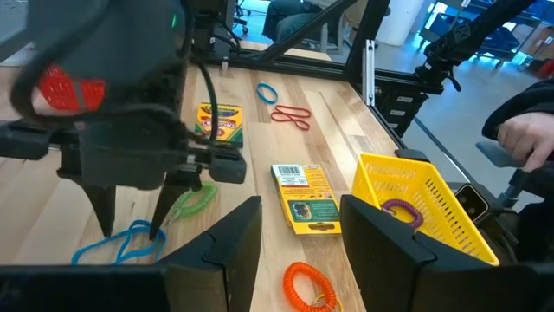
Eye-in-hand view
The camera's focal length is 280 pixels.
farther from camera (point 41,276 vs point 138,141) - Point 138,141.
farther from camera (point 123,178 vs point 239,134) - Point 239,134.
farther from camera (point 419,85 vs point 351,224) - Point 419,85.
